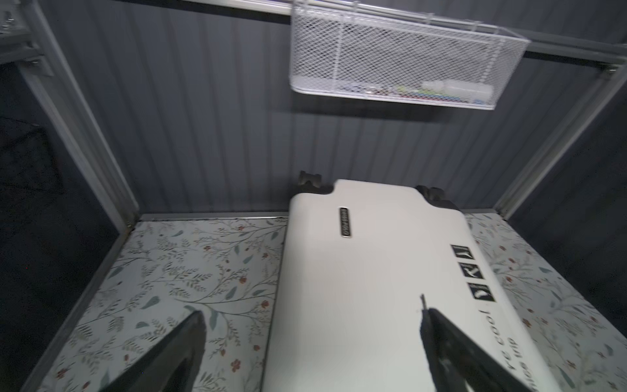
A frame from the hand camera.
1. How should I move, left or right, to get my gripper in line with the metal badge located at (345, 223)?
1. right
2. left
1.
2. Along the approach axis only, how far from the fingertips to the metal badge located at (345, 223)?
1. 34.4 centimetres
2. 21.8 centimetres
2.
